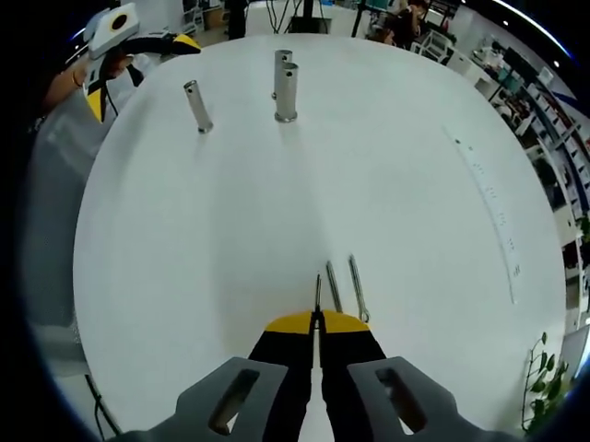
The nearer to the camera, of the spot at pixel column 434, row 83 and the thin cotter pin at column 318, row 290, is the thin cotter pin at column 318, row 290.
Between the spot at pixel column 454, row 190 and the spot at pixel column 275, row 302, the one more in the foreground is the spot at pixel column 275, row 302.
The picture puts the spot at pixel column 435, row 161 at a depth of 19.6 centimetres.
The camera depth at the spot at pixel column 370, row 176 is 17.4 centimetres.
